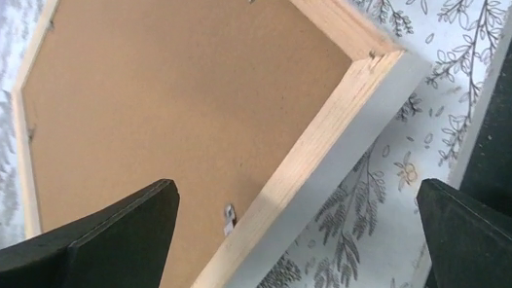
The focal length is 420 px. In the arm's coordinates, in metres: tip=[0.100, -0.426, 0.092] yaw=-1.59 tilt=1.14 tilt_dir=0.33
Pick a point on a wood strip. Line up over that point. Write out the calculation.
Wood strip: pixel (329, 10)
Going straight down, the gripper lands at: (314, 184)
Gap right in the image ≈ 0.008 m
Gap up in the image ≈ 0.066 m
Image right, in the arm's axes = (cos(yaw), sin(yaw)) = (cos(-1.59), sin(-1.59)) = (-0.019, -1.000)
Image up, in the arm's axes = (-sin(yaw), cos(yaw)) = (1.000, -0.019)
Move = gap right × image right + gap up × image up = 0.008 × (-0.019, -1.000) + 0.066 × (1.000, -0.019) = (0.066, -0.009) m
New position = tip + move = (0.100, -0.426) + (0.066, -0.009) = (0.166, -0.435) m
Distance to move = √(0.066² + (-0.009)²) = 0.067 m
Lined up already (within 0.02 m)? 0.067 ≥ 0.02, so no
